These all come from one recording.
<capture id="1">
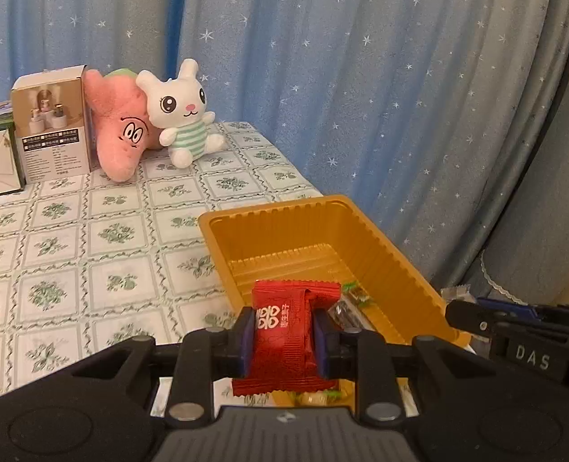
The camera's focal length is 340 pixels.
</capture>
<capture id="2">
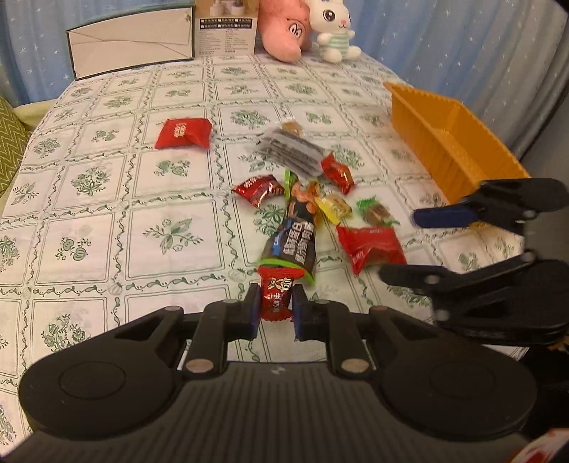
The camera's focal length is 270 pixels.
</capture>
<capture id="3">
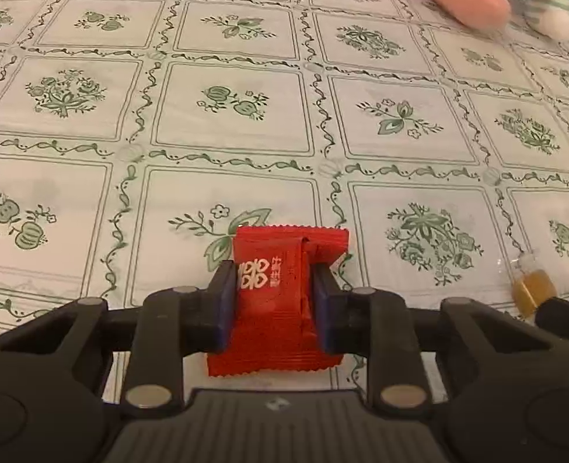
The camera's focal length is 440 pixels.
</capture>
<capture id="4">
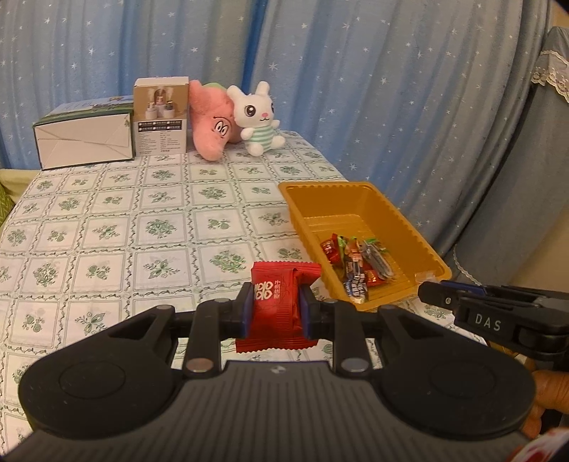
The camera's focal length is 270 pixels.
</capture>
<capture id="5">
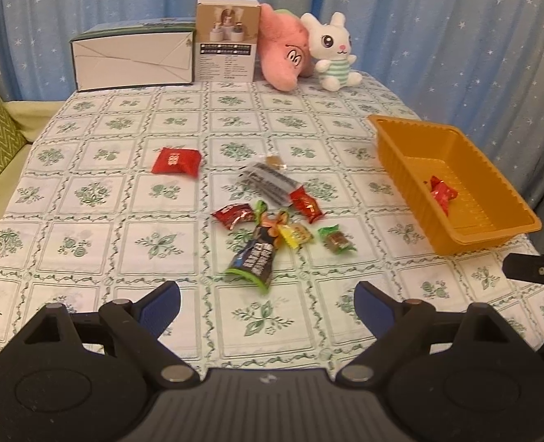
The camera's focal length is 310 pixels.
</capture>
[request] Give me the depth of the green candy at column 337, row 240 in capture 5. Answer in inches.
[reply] 13.2 in.
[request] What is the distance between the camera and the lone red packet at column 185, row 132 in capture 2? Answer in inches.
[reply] 10.6 in.
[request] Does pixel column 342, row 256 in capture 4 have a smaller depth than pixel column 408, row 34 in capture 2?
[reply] Yes.
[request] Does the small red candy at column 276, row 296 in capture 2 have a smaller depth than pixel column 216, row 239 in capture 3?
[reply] Yes.
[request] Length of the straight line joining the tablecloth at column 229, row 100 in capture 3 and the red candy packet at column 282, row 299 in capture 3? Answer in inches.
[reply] 5.4 in.
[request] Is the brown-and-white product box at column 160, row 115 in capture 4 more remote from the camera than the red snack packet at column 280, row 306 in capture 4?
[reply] Yes.
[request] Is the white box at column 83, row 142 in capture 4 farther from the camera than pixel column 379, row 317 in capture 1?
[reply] Yes.
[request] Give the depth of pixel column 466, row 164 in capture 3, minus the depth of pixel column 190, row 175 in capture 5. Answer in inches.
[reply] -6.3 in.
